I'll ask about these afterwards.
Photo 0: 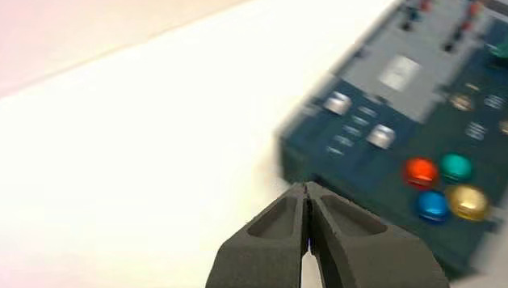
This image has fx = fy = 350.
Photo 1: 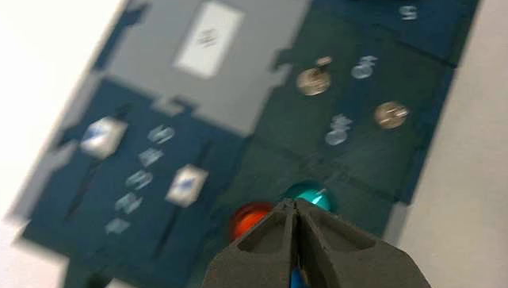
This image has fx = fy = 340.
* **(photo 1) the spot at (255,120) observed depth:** 217mm
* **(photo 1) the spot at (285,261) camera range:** 83mm
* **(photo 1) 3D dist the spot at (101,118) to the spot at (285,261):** 173mm
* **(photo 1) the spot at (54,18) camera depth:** 268mm
